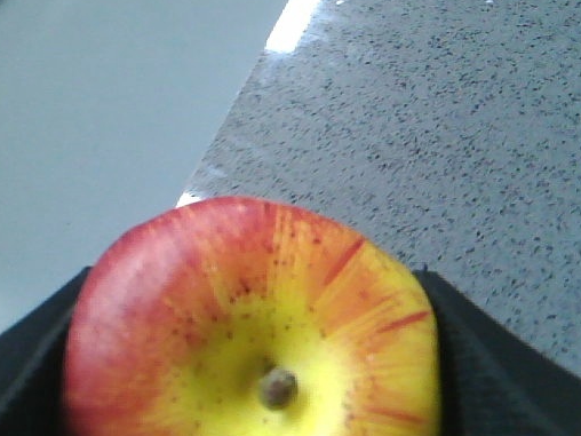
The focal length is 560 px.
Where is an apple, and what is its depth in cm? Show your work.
Pixel: (243, 329)
Edge pixels: (70, 329), (435, 329)
Size in the image = 435 - 70 = 365 px
Actual size ≈ 5.8 cm
Distance from the camera = focal length × actual size / size in the image = 560 × 5.8 / 365 = 8.9 cm
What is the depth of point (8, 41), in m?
1.492
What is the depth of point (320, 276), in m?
0.093
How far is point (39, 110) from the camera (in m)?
1.368
